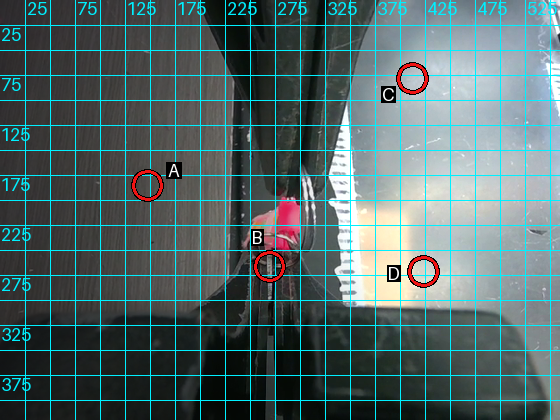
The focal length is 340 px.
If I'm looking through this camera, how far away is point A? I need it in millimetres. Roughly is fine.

337mm

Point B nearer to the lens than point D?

yes

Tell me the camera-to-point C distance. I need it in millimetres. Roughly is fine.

449mm

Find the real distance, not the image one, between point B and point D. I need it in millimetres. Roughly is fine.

310mm

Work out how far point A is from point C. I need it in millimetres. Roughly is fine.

357mm

